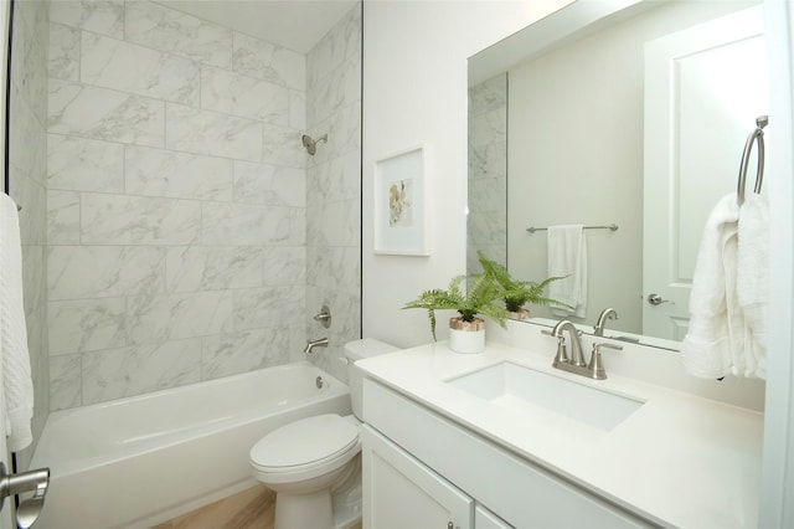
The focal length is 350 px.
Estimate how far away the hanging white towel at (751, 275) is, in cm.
57.4
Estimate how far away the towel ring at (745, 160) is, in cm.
71.4
